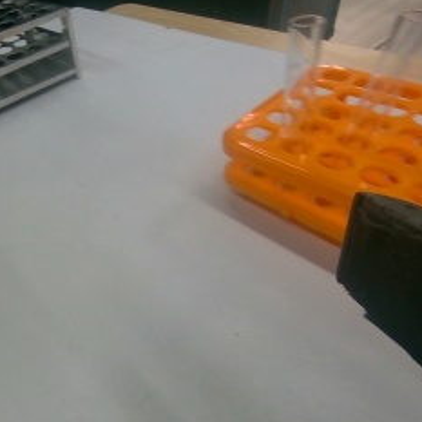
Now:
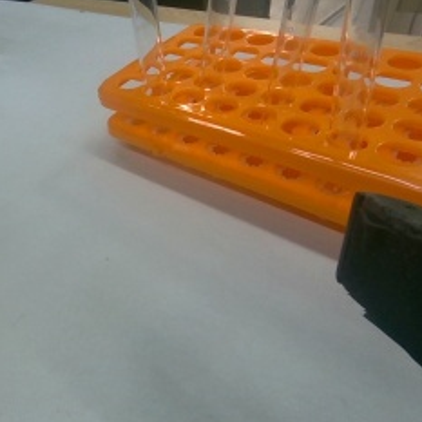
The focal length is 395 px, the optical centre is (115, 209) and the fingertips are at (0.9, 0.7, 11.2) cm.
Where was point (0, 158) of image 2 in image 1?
[100, 194]
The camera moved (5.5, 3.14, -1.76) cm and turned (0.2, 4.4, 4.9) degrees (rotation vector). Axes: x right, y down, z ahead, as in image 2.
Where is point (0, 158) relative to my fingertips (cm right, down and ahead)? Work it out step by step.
Same point in image 1: (100, 194)
Lens distortion: small
With the camera's turn undone = (100, 194) rotated by (-0.2, -4.4, -4.9) degrees = (68, 198)
Parallax in x = 68 - 0 = 68 px
Pixels from centre = 68 - 115 = -47 px
Depth = (focal length × move right - pixels from centre × move ahead) / parallax = (395 × 5.5 - (-47) × (-1.76)) / 68 = (2172.5 - 82.72) / 68 = 2089.78 / 68 = 30.7 cm
Right of the camera = (x - centre x) × depth / focal length = (0 - 115) × 30.7 / 395 = -8.9 cm
Down from the camera = (y - centre y) × depth / focal length = (158 - 209) × 30.7 / 395 = -4.0 cm
Offset = (right, down, depth) - fingertips = (-8.9, -4.0, 30.7) - (0.9, 0.7, 11.2) = (-9.8, -4.7, 19.5) cm
Between the fingers? no
